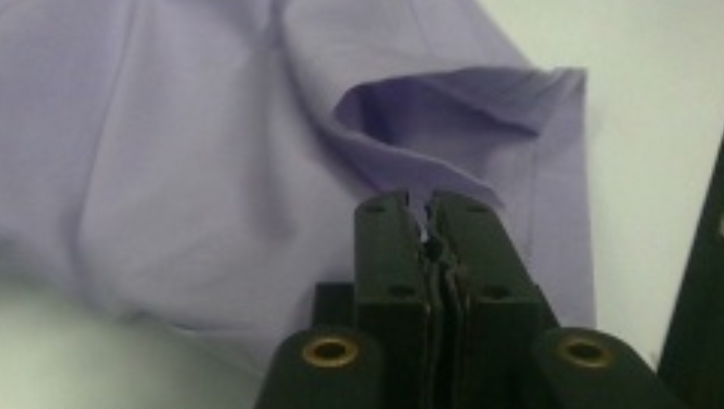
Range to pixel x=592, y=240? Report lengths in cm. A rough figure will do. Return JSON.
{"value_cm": 21}

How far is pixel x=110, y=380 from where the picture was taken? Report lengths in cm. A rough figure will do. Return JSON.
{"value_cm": 17}

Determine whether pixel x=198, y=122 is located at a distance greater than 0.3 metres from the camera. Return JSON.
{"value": false}

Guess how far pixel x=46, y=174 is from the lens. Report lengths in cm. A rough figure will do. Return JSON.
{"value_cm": 19}

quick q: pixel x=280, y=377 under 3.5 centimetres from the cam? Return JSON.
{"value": false}

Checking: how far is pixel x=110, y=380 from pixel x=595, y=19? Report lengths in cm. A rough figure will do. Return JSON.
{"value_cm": 23}

